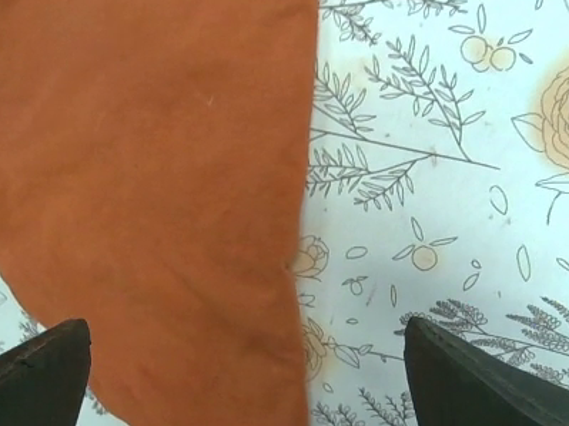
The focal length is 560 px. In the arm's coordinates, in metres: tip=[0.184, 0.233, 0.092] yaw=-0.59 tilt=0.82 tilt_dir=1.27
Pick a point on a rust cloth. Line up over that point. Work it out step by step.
Rust cloth: at (126, 158)
Where the gripper would land: (308, 290)
Offset right in the image ≈ -0.075 m
Offset up in the image ≈ 0.053 m
Image right, in the arm's axes = (cos(yaw), sin(yaw)) = (cos(-0.59), sin(-0.59)) = (0.831, -0.556)
Image up, in the arm's axes = (-sin(yaw), cos(yaw)) = (0.556, 0.831)
Move = offset right · image right + offset up · image up = -0.075 · (0.831, -0.556) + 0.053 · (0.556, 0.831) = (-0.033, 0.086) m
New position = tip + move = (0.184, 0.233) + (-0.033, 0.086) = (0.151, 0.319) m
Distance to move = √((-0.033)² + 0.086²) = 0.092 m
Lined up before the move (within 0.02 m)? 0.092 ≥ 0.02, so no
